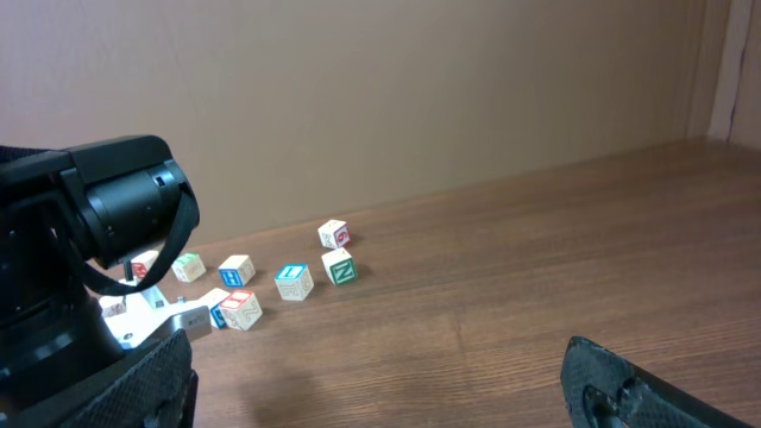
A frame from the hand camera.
(1) how far left or right do the fingers have to go to be in line with the airplane cube seen at <294, 283>
Reply in plain English.
Solution: Approximately 9.5 cm to the left.
(2) how far left or right do the fingers have to go to be in line with the pale wooden cube seen at <239, 307>
Reply in plain English.
Solution: Approximately 14.8 cm to the left.
